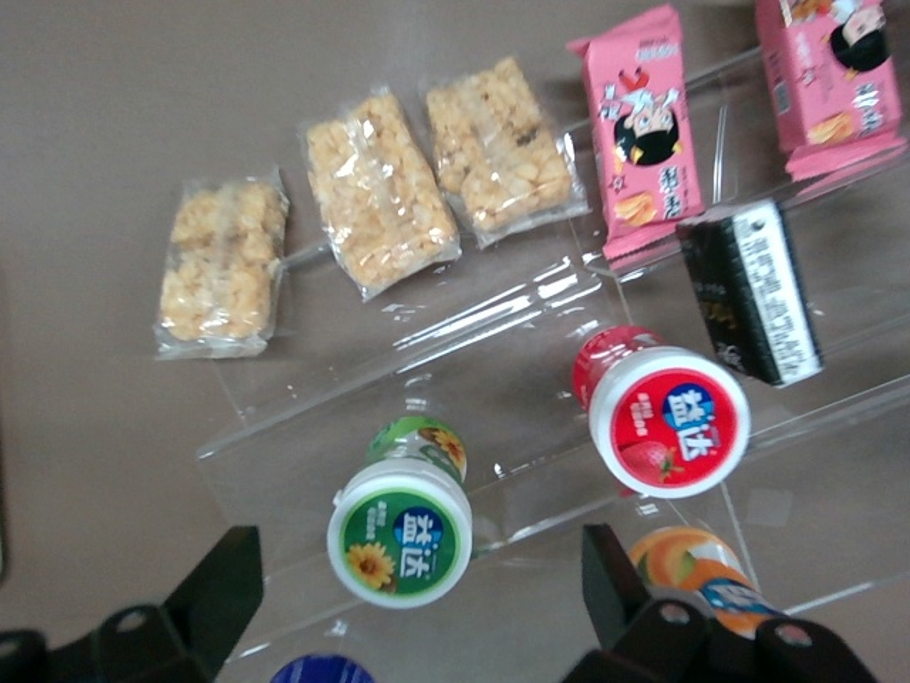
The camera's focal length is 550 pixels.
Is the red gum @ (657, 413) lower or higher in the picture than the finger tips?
The red gum @ (657, 413) is higher in the picture.
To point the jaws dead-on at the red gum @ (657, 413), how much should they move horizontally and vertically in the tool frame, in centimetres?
The gripper should go 8.0 centimetres right and 2.2 centimetres up.
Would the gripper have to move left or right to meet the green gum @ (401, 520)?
Easy: left.
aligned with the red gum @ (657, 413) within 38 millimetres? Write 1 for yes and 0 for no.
0
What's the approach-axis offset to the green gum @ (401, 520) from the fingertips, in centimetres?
4.7 centimetres from the fingertips.
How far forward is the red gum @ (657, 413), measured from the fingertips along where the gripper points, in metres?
0.045 metres more.
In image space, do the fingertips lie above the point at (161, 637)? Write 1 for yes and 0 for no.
1.
